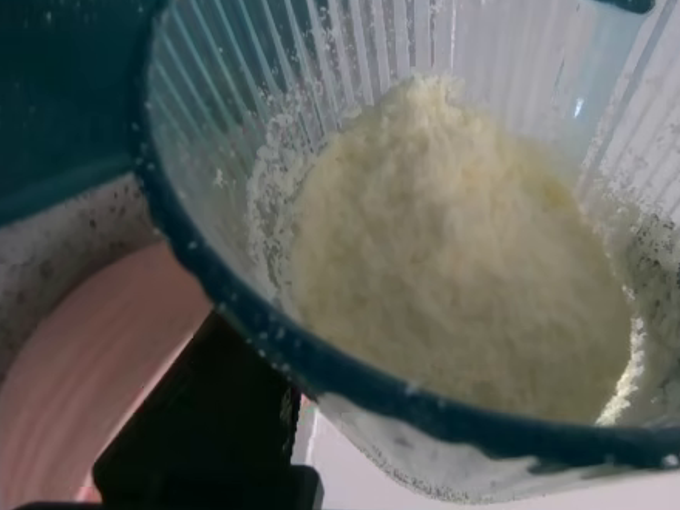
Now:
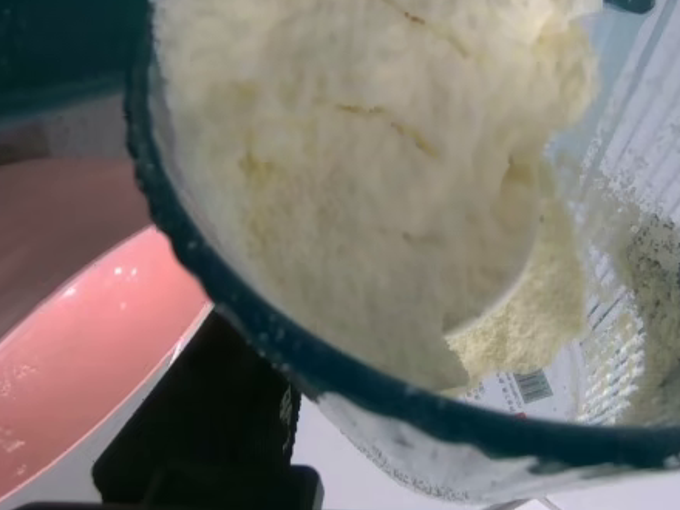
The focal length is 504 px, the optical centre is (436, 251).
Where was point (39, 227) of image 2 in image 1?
[144, 310]
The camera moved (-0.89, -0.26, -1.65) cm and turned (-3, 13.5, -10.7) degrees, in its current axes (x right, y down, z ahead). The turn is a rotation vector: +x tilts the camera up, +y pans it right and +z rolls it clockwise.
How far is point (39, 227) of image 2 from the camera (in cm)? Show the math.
Same point in image 1: (144, 310)
Lens distortion: small
Corrected for the turn = (144, 310) rotated by (3, -13.5, 10.7) degrees = (-47, 214)
Parallax in x = -47 - 39 = -86 px
Pixels from centre = -47 - 436 = -483 px
Depth = (focal length * move right - pixels from centre * move ahead) / parallax = (504 * (-0.89) - (-483) * (-1.65)) / (-86) = (-448.56 - 796.95) / (-86) = -1245.51 / (-86) = 14.5 cm
